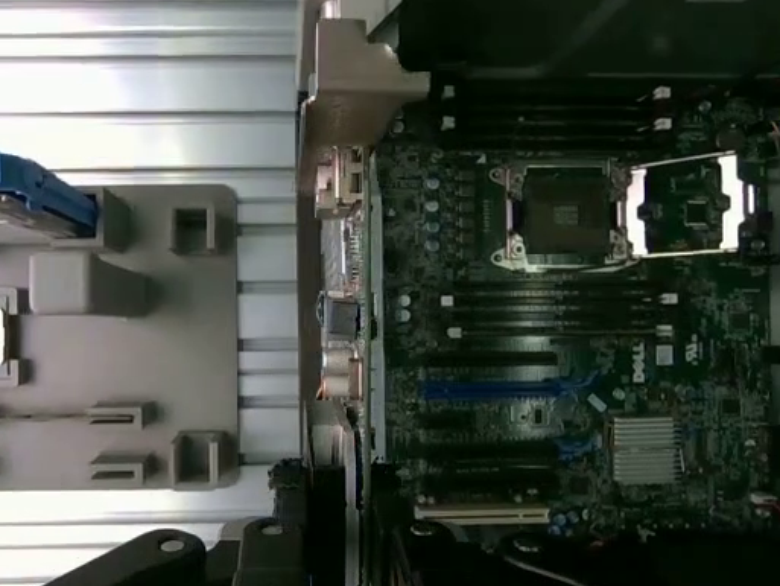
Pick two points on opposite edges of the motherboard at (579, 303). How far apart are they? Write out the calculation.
Physical span ≈ 29.4 cm
Edges: (577, 535), (581, 98)
Span in pixels = √((581 - 577)² + (535 - 98)²) = 437 px
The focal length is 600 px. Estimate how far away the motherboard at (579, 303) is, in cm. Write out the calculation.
Depth = focal length × physical span / span in pixels = 600 × 29.4 / 437 = 40.4 cm
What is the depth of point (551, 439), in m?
0.40
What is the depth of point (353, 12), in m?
0.25
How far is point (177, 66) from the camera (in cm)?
41.5
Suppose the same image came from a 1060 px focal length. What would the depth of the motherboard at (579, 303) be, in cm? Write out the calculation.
Depth = focal length × physical span / span in pixels = 1060 × 29.4 / 437 = 71.3 cm
